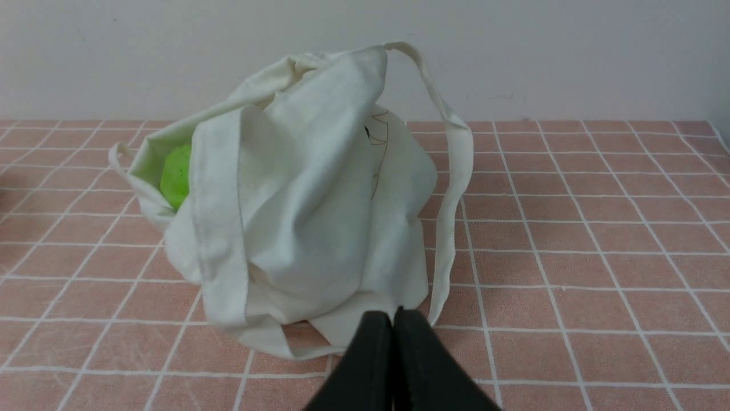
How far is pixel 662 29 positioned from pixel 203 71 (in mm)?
455

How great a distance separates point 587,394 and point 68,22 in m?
0.583

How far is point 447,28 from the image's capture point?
50.0cm

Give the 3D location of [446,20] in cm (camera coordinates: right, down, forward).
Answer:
(7.8, -18.1, 49.6)

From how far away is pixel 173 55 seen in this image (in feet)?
1.749

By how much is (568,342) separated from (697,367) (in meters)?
0.260

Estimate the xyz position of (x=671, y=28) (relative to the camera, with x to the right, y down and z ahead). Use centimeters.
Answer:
(29.0, -17.3, 49.0)

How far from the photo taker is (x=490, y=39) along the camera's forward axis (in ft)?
1.659

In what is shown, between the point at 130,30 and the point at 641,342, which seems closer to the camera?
the point at 641,342

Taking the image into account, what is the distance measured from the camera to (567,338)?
0.102m

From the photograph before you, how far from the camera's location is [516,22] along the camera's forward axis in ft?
1.622

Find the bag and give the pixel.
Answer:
[308,200]

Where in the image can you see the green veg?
(175, 177)

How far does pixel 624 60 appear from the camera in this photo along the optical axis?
1.684 feet

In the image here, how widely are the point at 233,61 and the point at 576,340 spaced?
502 millimetres

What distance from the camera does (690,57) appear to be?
0.508 meters

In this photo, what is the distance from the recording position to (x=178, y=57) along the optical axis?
53.5 cm

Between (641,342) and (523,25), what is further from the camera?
(523,25)
